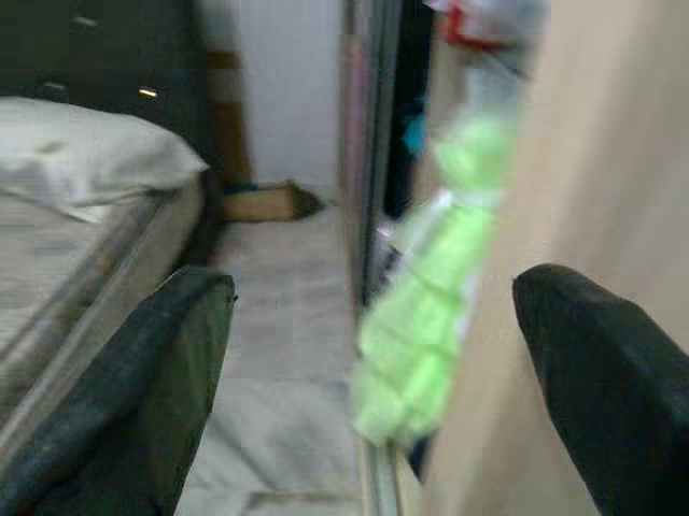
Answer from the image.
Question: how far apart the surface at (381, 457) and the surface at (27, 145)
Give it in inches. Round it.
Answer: 38 in.

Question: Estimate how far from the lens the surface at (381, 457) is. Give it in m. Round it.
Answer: 0.81 m.

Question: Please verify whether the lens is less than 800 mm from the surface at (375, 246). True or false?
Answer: False.

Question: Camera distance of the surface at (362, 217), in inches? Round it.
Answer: 41 in.

